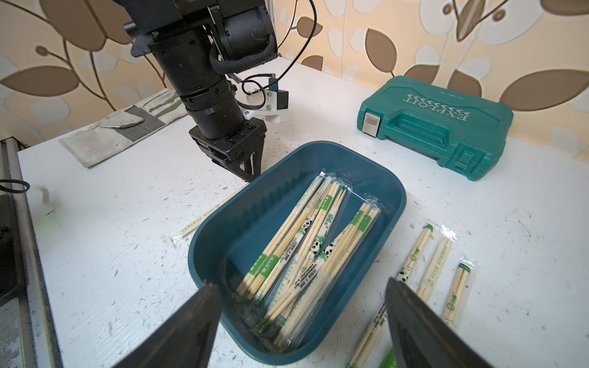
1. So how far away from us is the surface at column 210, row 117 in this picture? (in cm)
It's about 24.6cm away.
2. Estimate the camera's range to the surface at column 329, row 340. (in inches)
8.5in from the camera.
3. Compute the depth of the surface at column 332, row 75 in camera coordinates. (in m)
About 0.647m from the camera.
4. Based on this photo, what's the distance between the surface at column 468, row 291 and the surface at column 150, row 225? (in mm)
About 432mm apart.
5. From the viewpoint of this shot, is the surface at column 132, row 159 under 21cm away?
No.
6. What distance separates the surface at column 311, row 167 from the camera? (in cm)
It's about 34.4cm away.
